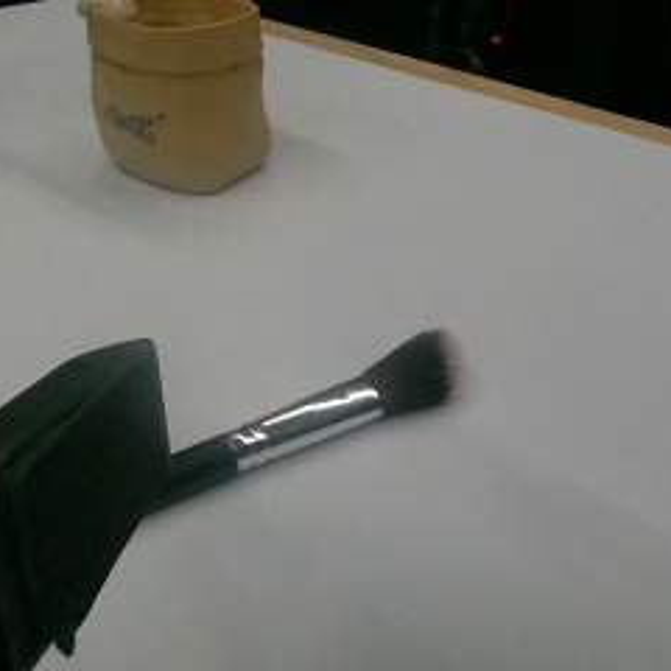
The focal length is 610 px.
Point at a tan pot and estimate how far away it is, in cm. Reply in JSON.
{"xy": [177, 104], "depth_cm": 26.7}
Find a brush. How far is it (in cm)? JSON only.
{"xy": [336, 406], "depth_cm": 18.3}
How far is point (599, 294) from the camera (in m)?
0.26
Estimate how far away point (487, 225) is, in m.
0.29
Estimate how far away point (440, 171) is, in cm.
33.4
